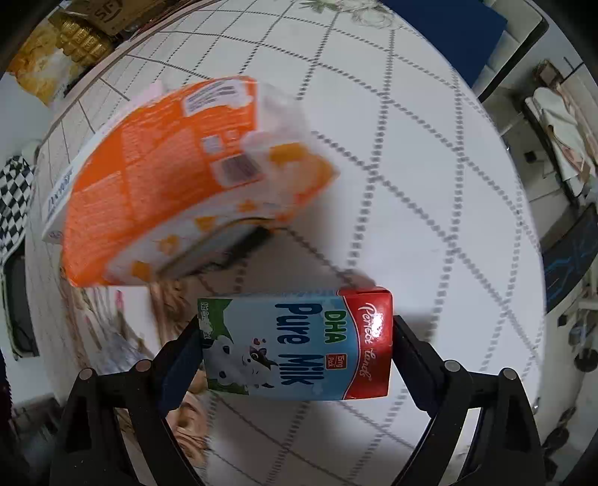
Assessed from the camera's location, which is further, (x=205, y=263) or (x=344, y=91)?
(x=344, y=91)

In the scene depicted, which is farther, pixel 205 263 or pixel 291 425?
pixel 291 425

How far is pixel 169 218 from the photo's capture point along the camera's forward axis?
88 millimetres

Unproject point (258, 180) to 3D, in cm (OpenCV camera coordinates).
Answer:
(-1.6, -3.2, 9.5)

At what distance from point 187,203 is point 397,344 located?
0.111 meters

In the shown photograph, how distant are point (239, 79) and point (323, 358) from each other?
0.521 ft

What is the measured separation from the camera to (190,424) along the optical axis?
13.4 cm

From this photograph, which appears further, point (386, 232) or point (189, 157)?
point (386, 232)

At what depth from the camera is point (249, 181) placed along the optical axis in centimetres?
9.5

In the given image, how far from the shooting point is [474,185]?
11.7cm

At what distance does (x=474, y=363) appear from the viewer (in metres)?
0.109

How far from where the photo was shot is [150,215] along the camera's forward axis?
8.9 centimetres

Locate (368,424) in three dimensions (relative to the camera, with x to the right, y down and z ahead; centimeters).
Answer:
(4.8, 11.2, 11.7)

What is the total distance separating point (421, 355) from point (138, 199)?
0.461 feet

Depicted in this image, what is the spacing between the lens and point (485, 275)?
0.370 feet

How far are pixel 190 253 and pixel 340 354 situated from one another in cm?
7.3

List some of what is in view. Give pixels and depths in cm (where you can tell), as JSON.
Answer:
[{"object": "blue chair", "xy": [448, 22]}, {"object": "patterned tablecloth", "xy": [429, 186], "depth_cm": 12.2}, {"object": "cardboard box", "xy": [121, 12]}, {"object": "orange snack bag", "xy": [179, 179], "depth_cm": 9.4}]

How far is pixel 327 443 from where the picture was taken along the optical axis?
0.121 meters
